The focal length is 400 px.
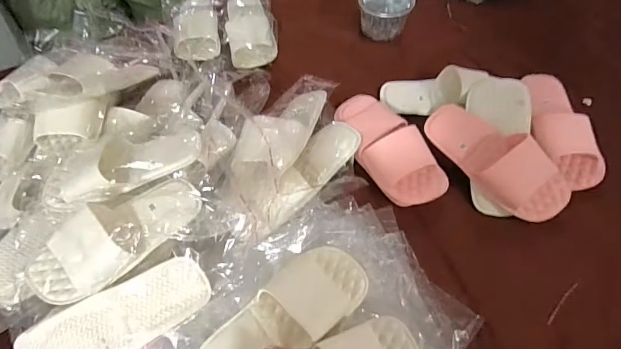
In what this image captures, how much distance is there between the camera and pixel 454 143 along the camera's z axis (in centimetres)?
66.1

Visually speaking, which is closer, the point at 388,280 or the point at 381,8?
the point at 388,280

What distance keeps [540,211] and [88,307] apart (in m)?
0.649

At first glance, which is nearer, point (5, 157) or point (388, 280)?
point (388, 280)

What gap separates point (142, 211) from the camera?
0.544 metres

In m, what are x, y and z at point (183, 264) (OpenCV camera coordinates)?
(-0.165, 0.117, 0.511)

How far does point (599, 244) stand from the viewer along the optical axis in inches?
23.21

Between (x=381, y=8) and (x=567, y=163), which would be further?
(x=381, y=8)

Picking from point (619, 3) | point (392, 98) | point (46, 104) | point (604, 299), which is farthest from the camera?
point (619, 3)

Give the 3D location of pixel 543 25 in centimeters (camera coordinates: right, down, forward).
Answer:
(49.8, -32.0, 86.7)

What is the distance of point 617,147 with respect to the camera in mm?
679

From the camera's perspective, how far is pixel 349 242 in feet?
1.936

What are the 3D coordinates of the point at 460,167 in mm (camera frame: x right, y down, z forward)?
(242, -11, 656)

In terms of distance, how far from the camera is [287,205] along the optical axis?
1.994 feet

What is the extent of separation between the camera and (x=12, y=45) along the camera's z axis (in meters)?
1.406

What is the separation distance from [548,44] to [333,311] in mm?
717

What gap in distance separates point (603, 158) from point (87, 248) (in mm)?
776

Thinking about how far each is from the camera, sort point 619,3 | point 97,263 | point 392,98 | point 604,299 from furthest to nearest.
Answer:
point 619,3
point 392,98
point 604,299
point 97,263

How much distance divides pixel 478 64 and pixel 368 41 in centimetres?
23.2

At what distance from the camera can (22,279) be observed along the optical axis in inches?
19.83

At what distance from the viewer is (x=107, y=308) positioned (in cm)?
50.0

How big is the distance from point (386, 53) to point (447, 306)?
530mm

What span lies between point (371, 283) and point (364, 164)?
0.193 m
